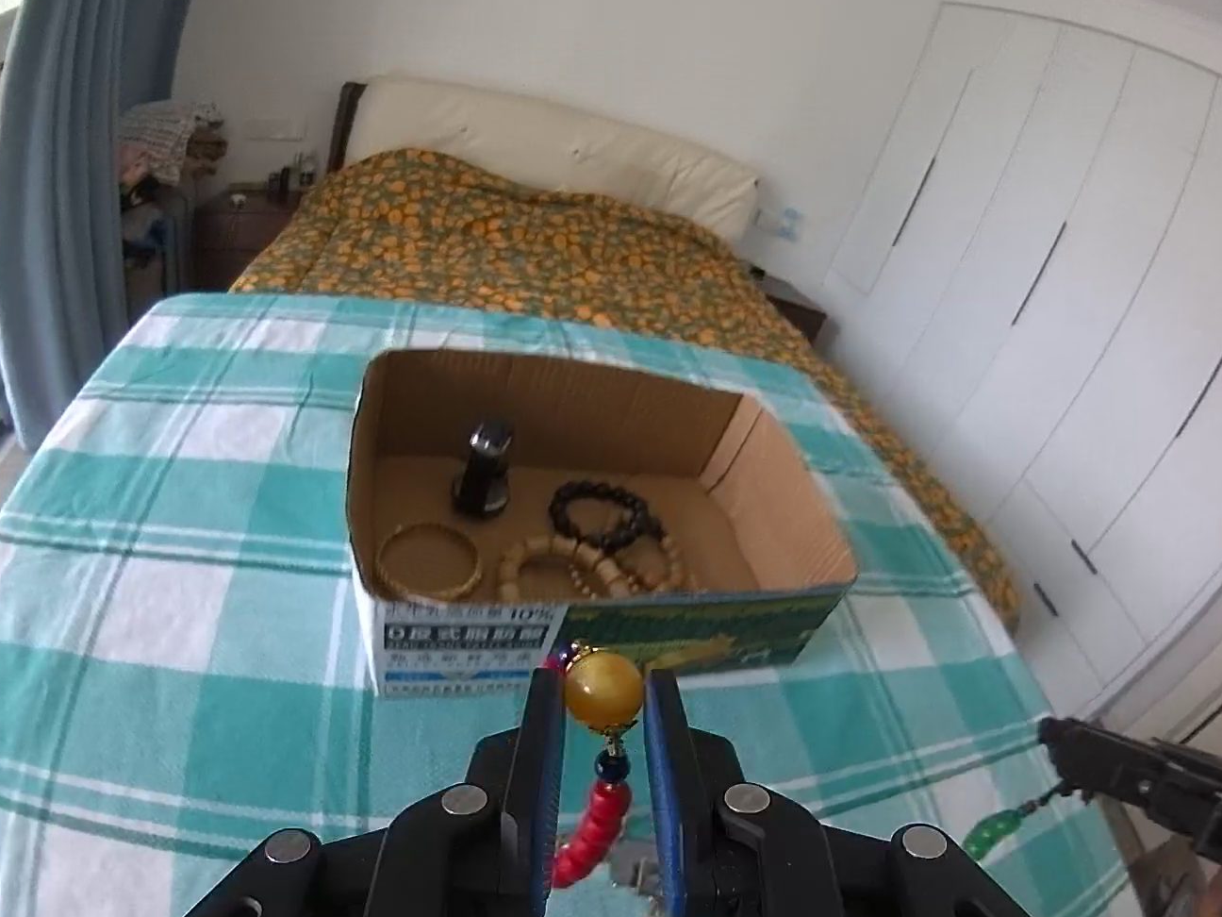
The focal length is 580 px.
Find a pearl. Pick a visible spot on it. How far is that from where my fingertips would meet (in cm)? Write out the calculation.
Where the fingertips would meet: at (598, 691), depth ~ 13.1 cm
Pearl: at (602, 691), depth ~ 11.9 cm
Ahead = object depth - fingertip depth = 11.9 - 13.1 = -1.2 cm
Right of the fingertips ~ 0.1 cm
Down from the fingertips ~ -0.3 cm
Total distance = sqrt(ahead**2 + right**2 + down**2) = sqrt((-1.2)**2 + 0.1**2 + (-0.3)**2) = 1.2 cm
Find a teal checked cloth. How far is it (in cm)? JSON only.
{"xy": [151, 691], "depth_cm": 23.0}
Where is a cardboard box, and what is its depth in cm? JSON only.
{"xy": [717, 465], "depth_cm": 48.5}
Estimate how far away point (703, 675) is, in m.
0.355
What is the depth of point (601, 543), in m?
0.395
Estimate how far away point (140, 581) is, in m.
0.268
